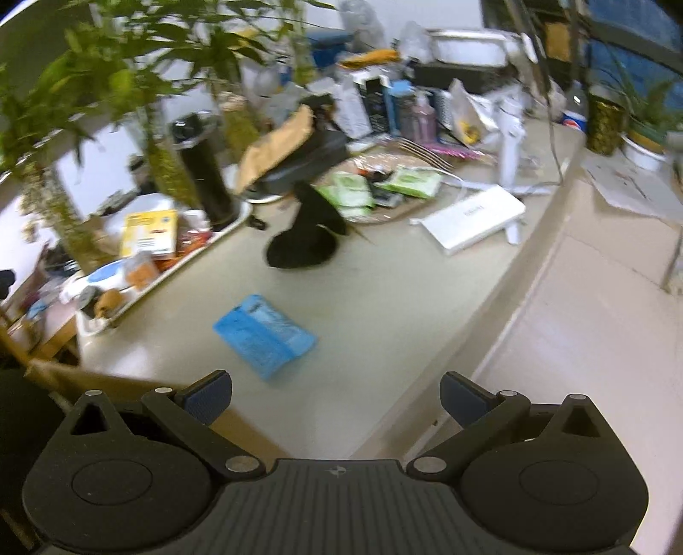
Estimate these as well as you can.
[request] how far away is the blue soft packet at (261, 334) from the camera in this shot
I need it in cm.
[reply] 38.8
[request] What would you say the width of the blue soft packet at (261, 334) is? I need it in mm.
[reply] 75
